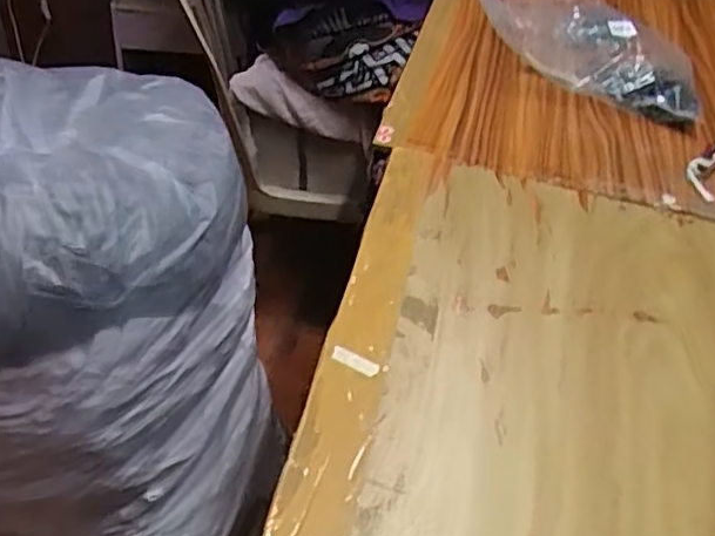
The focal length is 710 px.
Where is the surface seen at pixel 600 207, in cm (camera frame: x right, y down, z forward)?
(22.8, -5.8, 68.3)

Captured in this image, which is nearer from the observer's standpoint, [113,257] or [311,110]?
[113,257]

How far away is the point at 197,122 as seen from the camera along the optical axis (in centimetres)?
80.4

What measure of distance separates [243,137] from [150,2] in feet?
2.772

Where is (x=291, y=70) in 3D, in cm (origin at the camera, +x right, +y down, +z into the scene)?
(-11.9, -35.7, 127.3)

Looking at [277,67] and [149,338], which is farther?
[277,67]

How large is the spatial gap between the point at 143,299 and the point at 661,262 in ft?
1.556

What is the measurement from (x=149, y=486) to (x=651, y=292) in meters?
0.599

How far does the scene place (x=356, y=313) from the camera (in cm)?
54.2

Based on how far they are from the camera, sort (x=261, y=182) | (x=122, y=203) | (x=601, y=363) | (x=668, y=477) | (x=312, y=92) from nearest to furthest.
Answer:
1. (x=668, y=477)
2. (x=601, y=363)
3. (x=122, y=203)
4. (x=312, y=92)
5. (x=261, y=182)

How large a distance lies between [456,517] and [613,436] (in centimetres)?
13.0

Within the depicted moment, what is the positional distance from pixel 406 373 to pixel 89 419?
1.207ft

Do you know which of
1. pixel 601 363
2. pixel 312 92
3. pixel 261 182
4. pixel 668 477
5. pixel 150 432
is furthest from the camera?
pixel 261 182

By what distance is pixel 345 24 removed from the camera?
3.771 ft

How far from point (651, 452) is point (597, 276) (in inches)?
6.45

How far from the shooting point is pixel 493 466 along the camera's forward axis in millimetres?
464

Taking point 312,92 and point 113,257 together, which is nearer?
point 113,257

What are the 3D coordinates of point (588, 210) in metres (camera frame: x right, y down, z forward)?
(0.215, -0.054, 0.674)

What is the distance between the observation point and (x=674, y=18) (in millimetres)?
1060

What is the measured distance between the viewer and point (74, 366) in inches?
26.35

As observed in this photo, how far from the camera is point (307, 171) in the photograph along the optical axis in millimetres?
1380

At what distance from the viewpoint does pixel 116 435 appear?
2.431 ft

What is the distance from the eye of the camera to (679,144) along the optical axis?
78.9 centimetres
